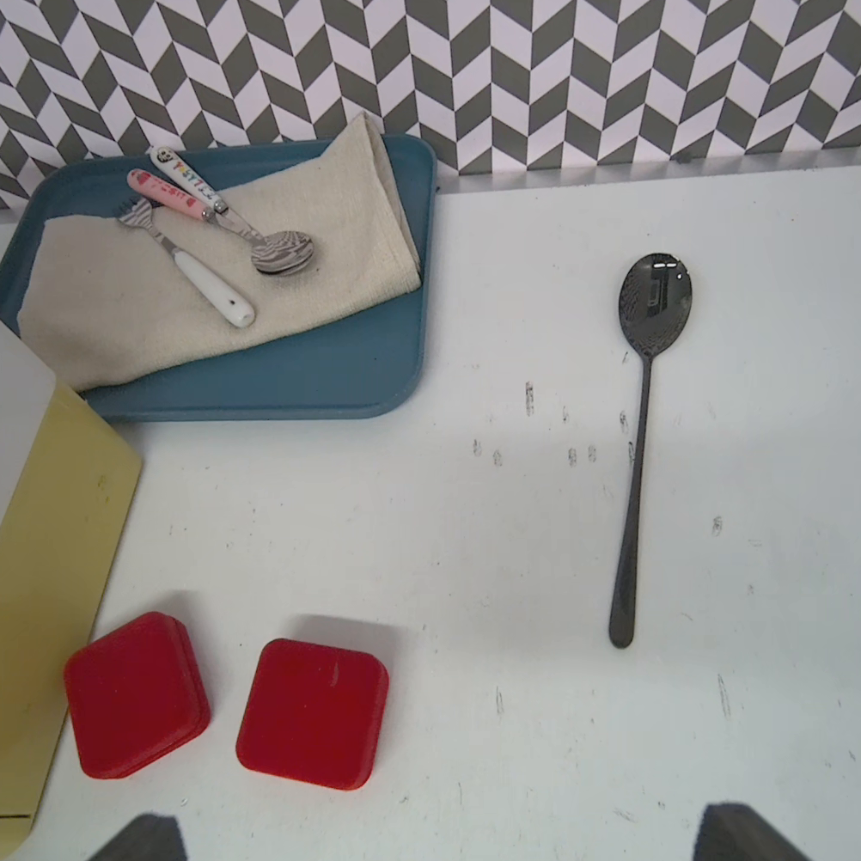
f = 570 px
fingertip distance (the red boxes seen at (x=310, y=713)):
17.7 cm.
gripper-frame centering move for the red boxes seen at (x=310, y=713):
Left: 4.7 cm, down: 11.0 cm.
